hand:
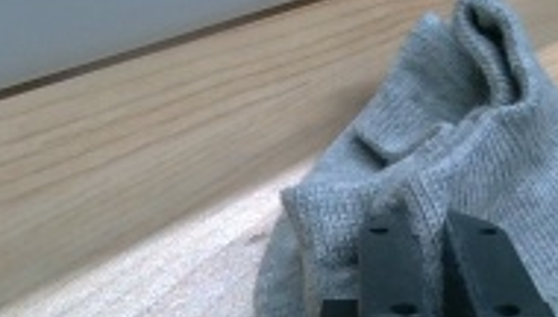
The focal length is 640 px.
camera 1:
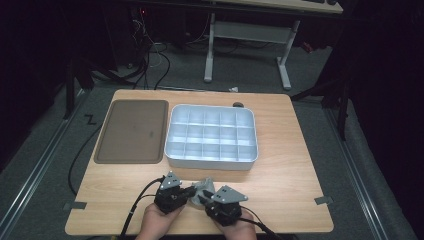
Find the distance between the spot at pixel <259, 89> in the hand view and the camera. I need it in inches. Around 6.1 inches.
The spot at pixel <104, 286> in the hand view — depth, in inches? Around 4.6 inches.
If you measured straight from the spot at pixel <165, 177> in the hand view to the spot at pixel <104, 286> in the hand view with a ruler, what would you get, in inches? Around 1.1 inches.
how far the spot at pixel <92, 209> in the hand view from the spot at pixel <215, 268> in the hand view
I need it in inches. Around 1.0 inches.
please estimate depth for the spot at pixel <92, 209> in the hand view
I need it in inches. Around 5.0 inches.
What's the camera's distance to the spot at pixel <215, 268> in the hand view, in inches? Around 4.8 inches.
